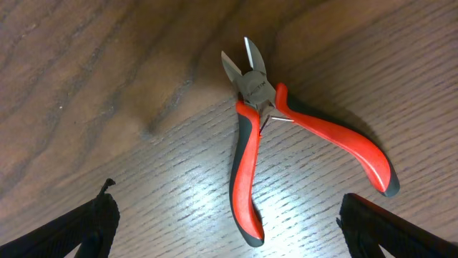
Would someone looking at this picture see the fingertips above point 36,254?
yes
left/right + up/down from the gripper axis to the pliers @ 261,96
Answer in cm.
1.6cm right / 4.0cm up
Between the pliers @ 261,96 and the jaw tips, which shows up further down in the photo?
the jaw tips
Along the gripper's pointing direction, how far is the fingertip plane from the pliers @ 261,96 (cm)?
approximately 3.1cm
